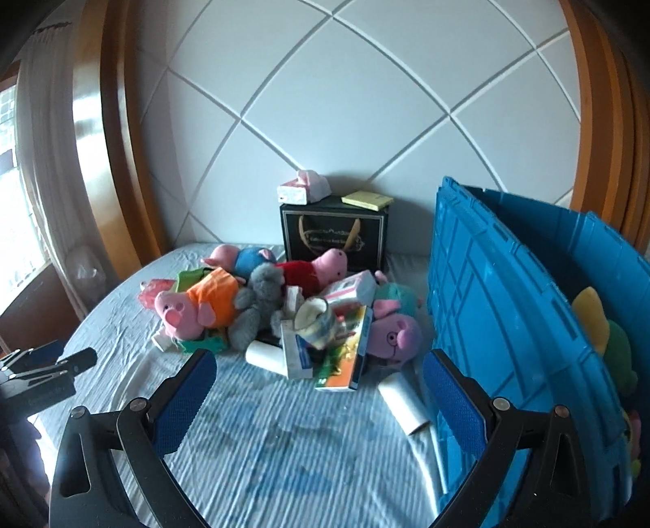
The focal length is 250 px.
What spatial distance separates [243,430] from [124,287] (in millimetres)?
701

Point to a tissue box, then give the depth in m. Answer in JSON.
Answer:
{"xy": [305, 189], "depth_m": 0.584}

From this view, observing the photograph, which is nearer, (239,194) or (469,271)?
(469,271)

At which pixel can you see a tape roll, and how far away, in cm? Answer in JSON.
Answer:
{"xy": [317, 321], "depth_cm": 38.5}

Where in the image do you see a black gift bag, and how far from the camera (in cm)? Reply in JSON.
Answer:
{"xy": [333, 236], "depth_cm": 63.0}

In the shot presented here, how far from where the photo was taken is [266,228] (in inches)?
32.54

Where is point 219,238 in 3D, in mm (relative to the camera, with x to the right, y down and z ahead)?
(-388, -151, 900)

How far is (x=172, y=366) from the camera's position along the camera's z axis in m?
0.434

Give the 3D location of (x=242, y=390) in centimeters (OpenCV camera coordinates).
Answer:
(-13.8, 20.0, 39.9)

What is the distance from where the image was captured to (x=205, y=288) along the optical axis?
467 millimetres

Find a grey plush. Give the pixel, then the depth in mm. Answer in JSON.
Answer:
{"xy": [260, 309], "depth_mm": 471}

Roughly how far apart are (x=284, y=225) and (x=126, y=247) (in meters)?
0.780

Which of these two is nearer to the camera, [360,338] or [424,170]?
[360,338]

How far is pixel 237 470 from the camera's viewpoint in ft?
0.902

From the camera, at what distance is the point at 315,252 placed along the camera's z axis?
2.154 ft

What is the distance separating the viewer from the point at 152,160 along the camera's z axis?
755 millimetres

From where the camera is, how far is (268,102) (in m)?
0.579

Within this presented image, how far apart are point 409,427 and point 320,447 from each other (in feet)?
0.439

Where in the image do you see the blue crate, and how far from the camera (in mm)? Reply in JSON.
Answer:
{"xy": [508, 325], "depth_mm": 144}

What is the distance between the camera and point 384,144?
585mm

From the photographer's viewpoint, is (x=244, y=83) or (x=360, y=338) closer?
(x=360, y=338)

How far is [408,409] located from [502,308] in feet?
0.764
